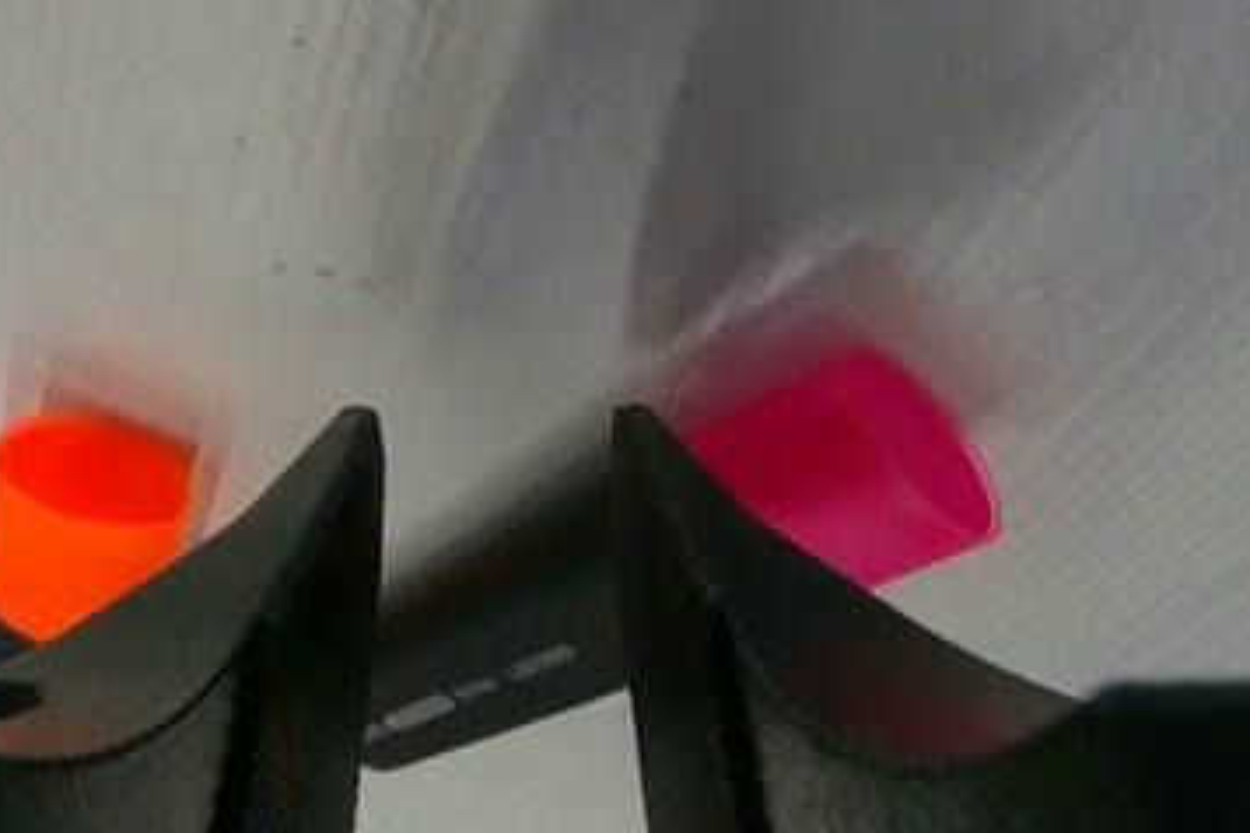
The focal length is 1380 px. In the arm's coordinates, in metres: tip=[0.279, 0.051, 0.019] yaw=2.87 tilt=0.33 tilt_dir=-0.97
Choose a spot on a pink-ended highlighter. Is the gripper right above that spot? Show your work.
Pink-ended highlighter: at (502, 638)
Where the gripper would land: (524, 341)
Gap right in the picture ≈ 0.002 m
Gap up in the picture ≈ -0.036 m
Picture right, in the arm's axes = (cos(yaw), sin(yaw)) = (cos(2.87), sin(2.87)) = (-0.963, 0.268)
Picture up, in the arm's axes = (-sin(yaw), cos(yaw)) = (-0.268, -0.963)
Move = gap right * picture right + gap up * picture up = 0.002 * (-0.963, 0.268) + (-0.036) * (-0.268, -0.963) = (0.008, 0.035) m
Goal = tip + move = (0.279, 0.051) + (0.008, 0.035) = (0.287, 0.086) m
Length of the move = sqrt(0.008^2 + 0.035^2) = 0.036 m
Lined up (within 0.02 m)? 0.036 >= 0.02, so no
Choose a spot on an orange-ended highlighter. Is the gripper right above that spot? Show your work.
Orange-ended highlighter: at (89, 491)
Where the gripper would land: (524, 341)
Gap right in the picture ≈ -0.054 m
Gap up in the picture ≈ -0.027 m
Picture right, in the arm's axes = (cos(yaw), sin(yaw)) = (cos(2.87), sin(2.87)) = (-0.963, 0.268)
Picture up, in the arm's axes = (-sin(yaw), cos(yaw)) = (-0.268, -0.963)
Move = gap right * picture right + gap up * picture up = -0.054 * (-0.963, 0.268) + (-0.027) * (-0.268, -0.963) = (0.059, 0.012) m
Goal = tip + move = (0.279, 0.051) + (0.059, 0.012) = (0.338, 0.063) m
Length of the move = sqrt(0.059^2 + 0.012^2) = 0.060 m
Lined up (within 0.02 m)? 0.060 >= 0.02, so no
